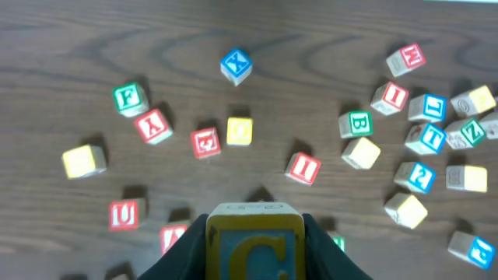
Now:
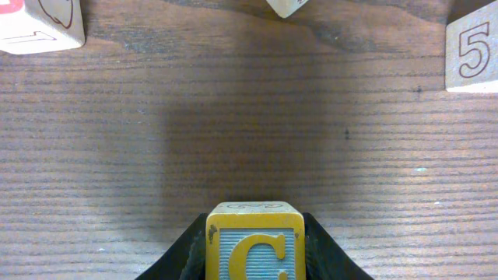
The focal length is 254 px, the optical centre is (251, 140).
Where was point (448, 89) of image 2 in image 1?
hidden
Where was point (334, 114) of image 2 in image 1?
hidden
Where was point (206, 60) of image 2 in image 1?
hidden
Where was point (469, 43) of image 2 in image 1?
hidden
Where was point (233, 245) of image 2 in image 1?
moved
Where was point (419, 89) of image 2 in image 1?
hidden
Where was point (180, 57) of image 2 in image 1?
hidden
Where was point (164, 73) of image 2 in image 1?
hidden
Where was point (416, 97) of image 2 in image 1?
hidden
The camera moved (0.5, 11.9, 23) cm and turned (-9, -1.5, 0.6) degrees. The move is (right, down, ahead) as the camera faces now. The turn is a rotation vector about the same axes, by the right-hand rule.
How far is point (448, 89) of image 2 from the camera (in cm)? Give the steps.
Same point in image 1: hidden, so can't triangulate
Estimated depth ≈ 11.3 cm
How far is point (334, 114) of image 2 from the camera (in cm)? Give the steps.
Same point in image 1: hidden, so can't triangulate
Estimated depth ≈ 11.1 cm
